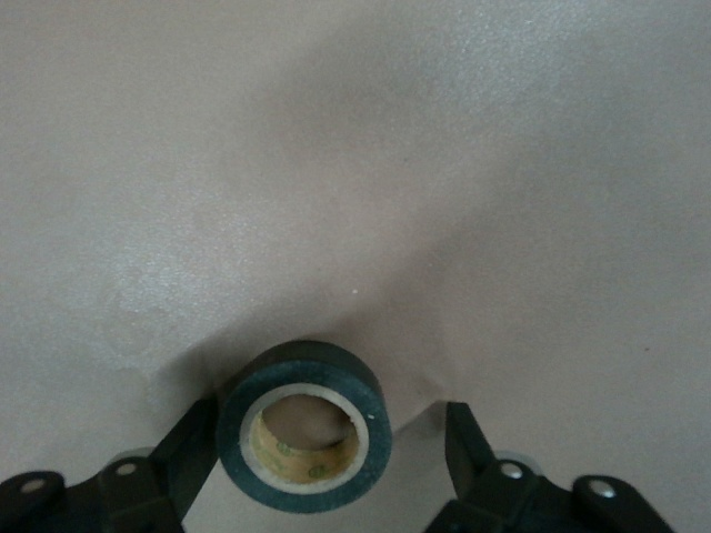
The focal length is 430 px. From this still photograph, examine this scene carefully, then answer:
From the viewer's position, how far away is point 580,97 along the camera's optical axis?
132 millimetres

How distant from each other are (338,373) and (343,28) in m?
0.10

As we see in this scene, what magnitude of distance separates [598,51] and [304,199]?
100 millimetres

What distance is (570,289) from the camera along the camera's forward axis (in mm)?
143

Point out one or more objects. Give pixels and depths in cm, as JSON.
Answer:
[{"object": "black tape roll", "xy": [302, 440], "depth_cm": 14.7}]

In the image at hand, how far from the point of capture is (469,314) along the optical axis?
14.3cm

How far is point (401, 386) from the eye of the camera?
0.15 meters

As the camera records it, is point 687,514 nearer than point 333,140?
No

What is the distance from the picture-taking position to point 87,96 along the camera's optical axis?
0.13 m

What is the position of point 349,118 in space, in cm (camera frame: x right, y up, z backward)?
(-0.3, 4.7, -13.1)

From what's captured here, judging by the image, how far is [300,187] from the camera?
134 millimetres

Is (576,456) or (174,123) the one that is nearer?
(174,123)

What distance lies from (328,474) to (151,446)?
6.3cm

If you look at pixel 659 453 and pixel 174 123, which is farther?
pixel 659 453

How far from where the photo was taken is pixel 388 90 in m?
0.13

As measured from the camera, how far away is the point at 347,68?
0.13 meters

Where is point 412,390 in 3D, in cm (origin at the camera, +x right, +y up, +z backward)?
(1.8, -4.1, -14.8)

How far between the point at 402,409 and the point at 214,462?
0.223 ft
